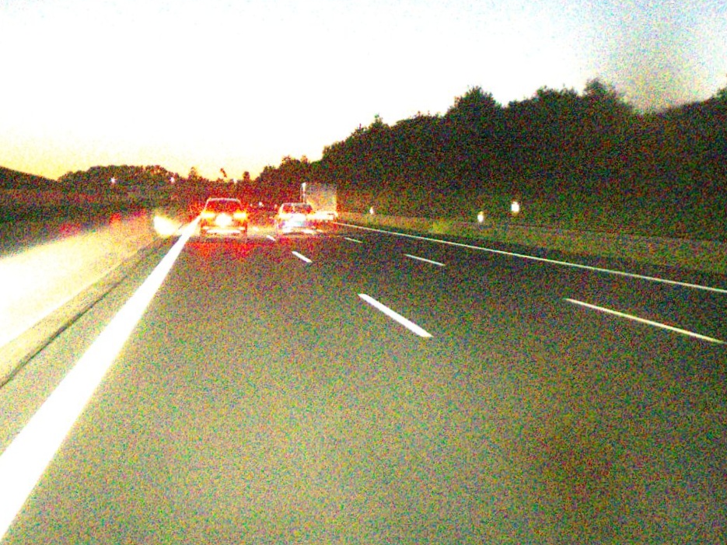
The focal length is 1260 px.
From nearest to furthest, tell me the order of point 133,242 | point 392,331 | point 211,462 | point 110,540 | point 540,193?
1. point 110,540
2. point 211,462
3. point 392,331
4. point 133,242
5. point 540,193

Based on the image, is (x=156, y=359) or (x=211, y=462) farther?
(x=156, y=359)

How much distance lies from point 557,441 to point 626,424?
101cm

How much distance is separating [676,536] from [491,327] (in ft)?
32.6

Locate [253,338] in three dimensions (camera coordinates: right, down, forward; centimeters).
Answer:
(-126, 73, 1445)

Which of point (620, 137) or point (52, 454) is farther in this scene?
point (620, 137)

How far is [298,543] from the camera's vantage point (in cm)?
580

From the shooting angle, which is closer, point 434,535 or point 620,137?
point 434,535

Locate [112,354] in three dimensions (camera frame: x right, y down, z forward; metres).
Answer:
(-2.50, 0.78, 12.41)

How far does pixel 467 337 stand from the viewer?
15.0 m

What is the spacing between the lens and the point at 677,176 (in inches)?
2272

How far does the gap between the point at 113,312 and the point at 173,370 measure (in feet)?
18.5

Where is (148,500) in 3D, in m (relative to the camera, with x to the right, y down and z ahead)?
(-1.12, 1.13, 6.55)

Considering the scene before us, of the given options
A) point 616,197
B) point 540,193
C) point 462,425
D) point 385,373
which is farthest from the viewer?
point 540,193

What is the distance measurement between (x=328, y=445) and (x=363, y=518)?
1807 millimetres

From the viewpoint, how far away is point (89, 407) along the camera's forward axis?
930 centimetres

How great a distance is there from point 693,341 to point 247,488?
31.0ft

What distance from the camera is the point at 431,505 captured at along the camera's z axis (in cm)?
669

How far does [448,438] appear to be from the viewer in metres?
8.57

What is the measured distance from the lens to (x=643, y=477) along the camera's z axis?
7.55 meters

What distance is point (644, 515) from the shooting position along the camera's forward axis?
6.59 m

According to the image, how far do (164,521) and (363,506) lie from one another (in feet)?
3.47

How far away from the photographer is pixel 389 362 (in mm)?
12491
